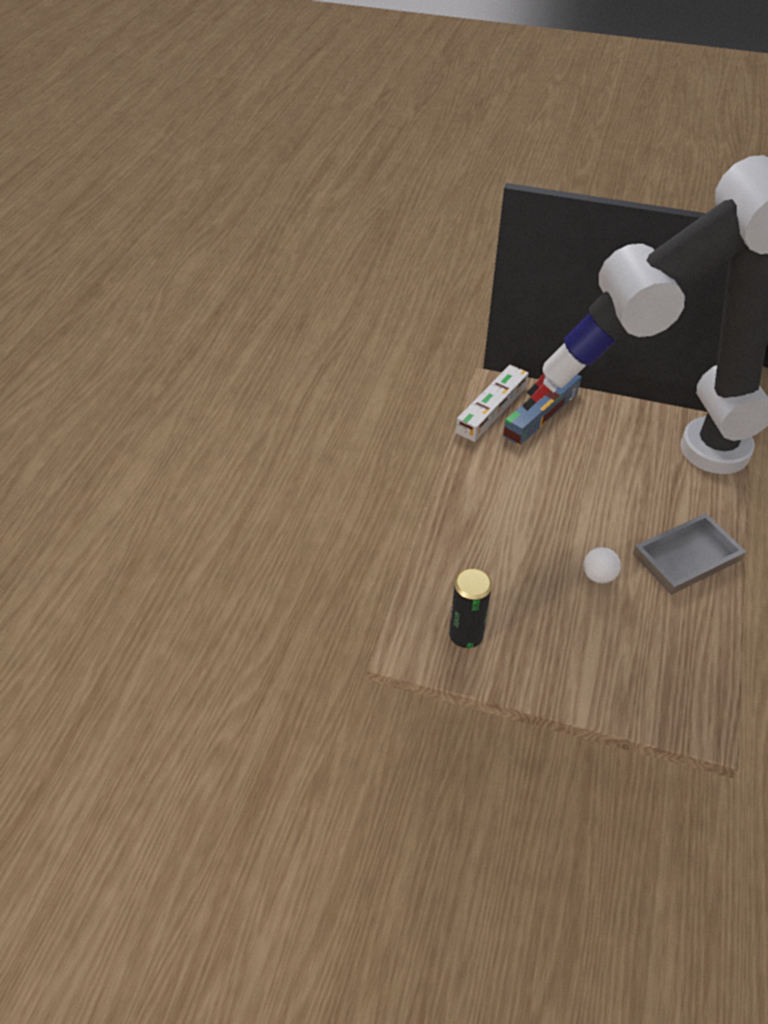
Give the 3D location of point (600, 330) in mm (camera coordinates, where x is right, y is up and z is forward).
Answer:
(324, 271, 1309)

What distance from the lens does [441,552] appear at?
4.720ft

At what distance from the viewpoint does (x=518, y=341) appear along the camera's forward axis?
1.88m

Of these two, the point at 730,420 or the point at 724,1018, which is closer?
the point at 730,420

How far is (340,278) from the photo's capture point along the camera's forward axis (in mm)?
3384

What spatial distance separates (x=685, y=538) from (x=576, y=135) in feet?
10.91

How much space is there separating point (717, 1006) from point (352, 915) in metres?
0.74

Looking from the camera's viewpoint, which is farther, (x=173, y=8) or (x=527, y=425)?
(x=173, y=8)

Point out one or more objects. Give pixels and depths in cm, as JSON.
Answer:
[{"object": "ball", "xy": [602, 565], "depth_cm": 135.9}, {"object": "box", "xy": [491, 403], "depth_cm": 162.7}]

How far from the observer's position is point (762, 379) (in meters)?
3.00

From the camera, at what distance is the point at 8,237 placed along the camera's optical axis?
3564 millimetres

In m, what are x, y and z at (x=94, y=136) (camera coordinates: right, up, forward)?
(-1.374, 1.782, 4.156)

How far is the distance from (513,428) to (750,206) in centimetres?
55.1

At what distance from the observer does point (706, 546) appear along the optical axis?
144.7cm

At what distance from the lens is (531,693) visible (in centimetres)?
126.6

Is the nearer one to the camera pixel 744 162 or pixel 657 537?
pixel 744 162

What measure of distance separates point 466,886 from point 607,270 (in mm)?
1303

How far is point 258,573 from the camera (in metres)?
2.43
